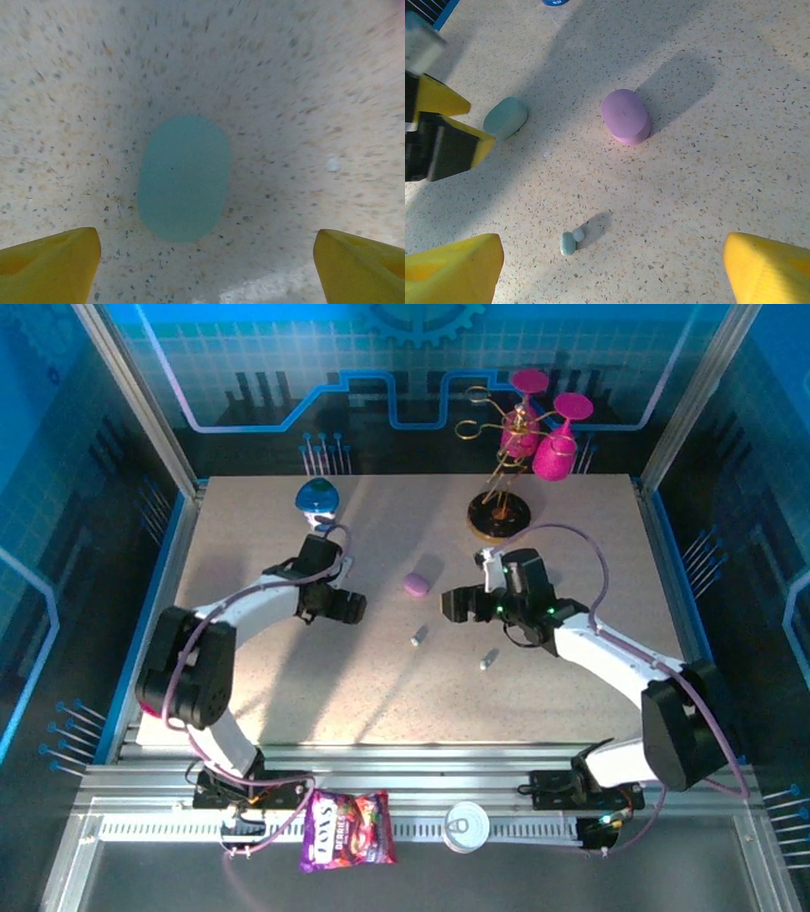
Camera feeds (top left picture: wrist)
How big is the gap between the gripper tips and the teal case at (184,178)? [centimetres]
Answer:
3.1 centimetres
